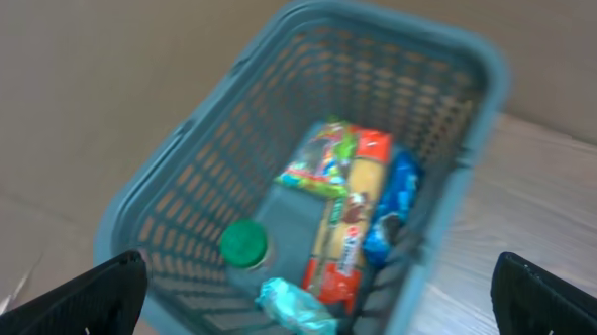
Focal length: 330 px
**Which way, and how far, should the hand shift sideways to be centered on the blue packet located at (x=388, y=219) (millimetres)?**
114 millimetres to the right.

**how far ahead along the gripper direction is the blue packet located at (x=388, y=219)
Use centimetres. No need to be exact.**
34 centimetres.

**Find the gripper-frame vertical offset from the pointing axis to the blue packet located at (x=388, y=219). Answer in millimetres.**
243 millimetres down.

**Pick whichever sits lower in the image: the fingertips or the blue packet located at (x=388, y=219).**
The fingertips.

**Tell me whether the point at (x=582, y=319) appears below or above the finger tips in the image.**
Below.

